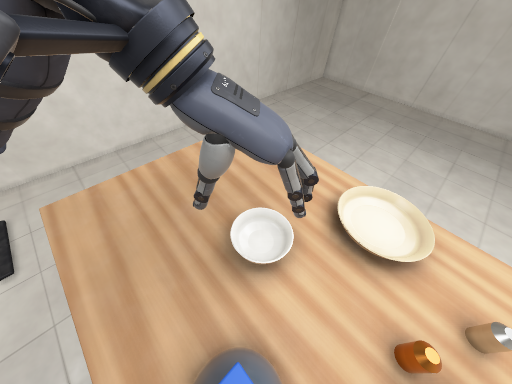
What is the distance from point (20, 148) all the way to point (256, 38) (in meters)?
2.253

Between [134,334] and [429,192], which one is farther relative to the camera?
[429,192]

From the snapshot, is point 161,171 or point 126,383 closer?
point 126,383

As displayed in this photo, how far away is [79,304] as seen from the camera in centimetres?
26.8

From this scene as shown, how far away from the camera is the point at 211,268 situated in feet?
1.012

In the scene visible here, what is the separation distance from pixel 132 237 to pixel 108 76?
1714 mm

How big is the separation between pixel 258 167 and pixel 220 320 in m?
0.317

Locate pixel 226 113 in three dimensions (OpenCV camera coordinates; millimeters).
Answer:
(-21, -56, 142)

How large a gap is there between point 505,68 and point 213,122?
3.460 metres

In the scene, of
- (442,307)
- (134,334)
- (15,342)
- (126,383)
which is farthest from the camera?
(15,342)

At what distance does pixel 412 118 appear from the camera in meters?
2.523

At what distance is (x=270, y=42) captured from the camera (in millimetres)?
2300

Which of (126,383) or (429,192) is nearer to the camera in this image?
(126,383)

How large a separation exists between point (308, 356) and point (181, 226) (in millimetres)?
267

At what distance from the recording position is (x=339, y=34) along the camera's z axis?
2.962 meters

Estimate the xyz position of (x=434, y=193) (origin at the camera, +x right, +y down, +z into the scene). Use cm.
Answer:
(145.4, 1.2, 162.1)

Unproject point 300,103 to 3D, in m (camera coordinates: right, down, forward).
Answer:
(0.596, -1.185, 2.665)

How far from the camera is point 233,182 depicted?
1.437 ft

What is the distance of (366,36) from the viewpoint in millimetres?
2746

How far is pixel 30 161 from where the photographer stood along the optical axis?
4.711ft

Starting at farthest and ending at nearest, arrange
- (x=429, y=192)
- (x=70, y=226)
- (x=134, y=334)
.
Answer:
(x=429, y=192)
(x=70, y=226)
(x=134, y=334)

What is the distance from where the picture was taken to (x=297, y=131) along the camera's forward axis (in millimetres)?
2174

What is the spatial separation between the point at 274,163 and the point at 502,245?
6.635 feet
